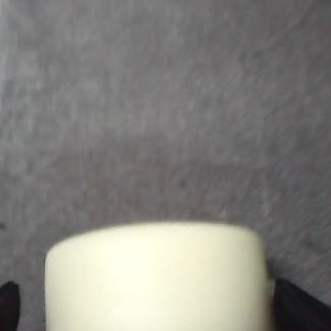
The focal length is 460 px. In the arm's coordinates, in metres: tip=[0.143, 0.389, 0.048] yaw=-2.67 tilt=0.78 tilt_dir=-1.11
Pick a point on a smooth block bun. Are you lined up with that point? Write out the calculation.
Smooth block bun: pixel (158, 295)
Spot straight below the gripper: (150, 296)
Offset right in the image: about 0.002 m
Offset up in the image: about -0.003 m
Image right, in the arm's axes = (cos(yaw), sin(yaw)) = (cos(-2.67), sin(-2.67)) = (-0.891, -0.454)
Image up, in the arm's axes = (-sin(yaw), cos(yaw)) = (0.454, -0.891)
Move = offset right * image right + offset up * image up = 0.002 * (-0.891, -0.454) + (-0.003) * (0.454, -0.891) = (-0.003, 0.002) m
Target = tip + move = (0.143, 0.389) + (-0.003, 0.002) = (0.140, 0.391) m
Distance to move = sqrt((-0.003)^2 + 0.002^2) = 0.004 m
Lined up (within 0.02 m)? 0.004 < 0.02, so yes
